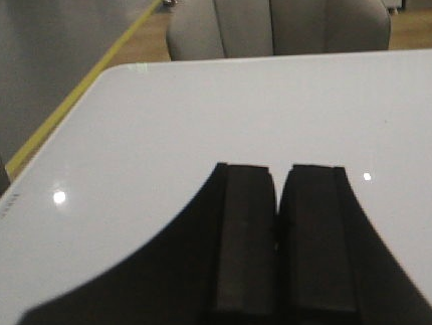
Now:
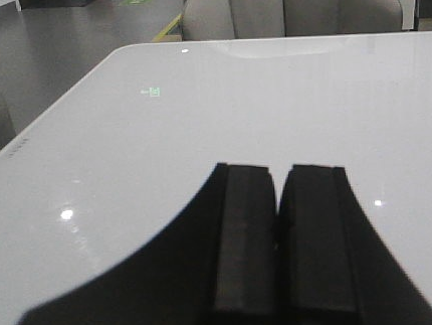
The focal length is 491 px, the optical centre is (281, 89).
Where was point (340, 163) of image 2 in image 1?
hidden
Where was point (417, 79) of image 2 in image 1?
[404, 113]
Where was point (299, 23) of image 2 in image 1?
[287, 29]
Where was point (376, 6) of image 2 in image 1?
[363, 14]
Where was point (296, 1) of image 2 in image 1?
[283, 6]
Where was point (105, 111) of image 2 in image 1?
[94, 154]
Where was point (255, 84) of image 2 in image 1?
[244, 118]
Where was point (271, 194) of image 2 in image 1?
on the gripper
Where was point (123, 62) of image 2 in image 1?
[109, 88]
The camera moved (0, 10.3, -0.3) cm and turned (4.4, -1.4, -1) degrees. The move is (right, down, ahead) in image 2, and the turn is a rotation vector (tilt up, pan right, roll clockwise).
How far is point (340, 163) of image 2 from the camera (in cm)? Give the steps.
Same point in image 1: hidden, so can't triangulate
Depth ≈ 49.2 cm
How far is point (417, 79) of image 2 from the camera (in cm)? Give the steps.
Same point in image 1: (404, 113)
Lens distortion: small
With the camera's turn undone = (404, 113) rotated by (-4.4, 1.4, 1) degrees = (417, 154)
Parallax in y = 154 − 79 = 75 px
Pixels from centre = 154 − 89 = 65 px
Depth = (focal length × move down − pixels from centre × move ahead) ÷ parallax = (491 × 10.3 − 65 × (-0.3)) ÷ 75 = (5057.3 − (-19.5)) ÷ 75 = 5076.8 ÷ 75 = 67.7 cm
